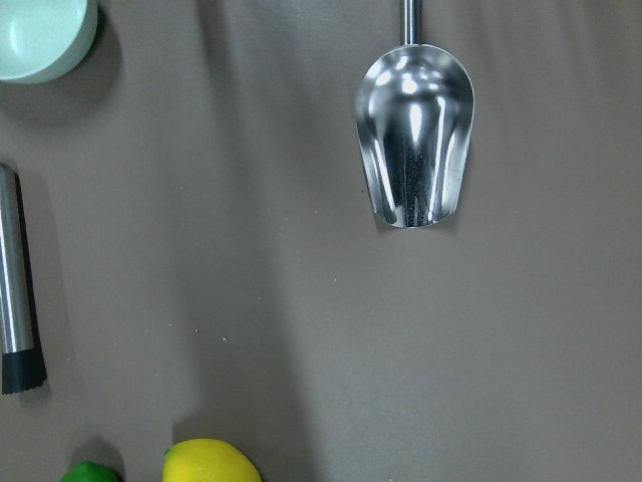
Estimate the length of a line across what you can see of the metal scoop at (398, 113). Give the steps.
Actual span ≈ 9.5 cm
Opposite edges: (356, 113), (472, 113)
Span in the image = 472 - 356 = 116 px
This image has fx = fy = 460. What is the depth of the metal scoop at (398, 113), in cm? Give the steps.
Distance from the camera = focal length · actual span / span in the image = 460 · 9.5 / 116 = 37.7 cm
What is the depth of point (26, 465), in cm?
42.7
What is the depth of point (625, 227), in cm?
40.2
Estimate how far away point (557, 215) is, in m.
0.405
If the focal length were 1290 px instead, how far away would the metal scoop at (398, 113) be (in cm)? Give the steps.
Distance from the camera = focal length · actual span / span in the image = 1290 · 9.5 / 116 = 105.6 cm
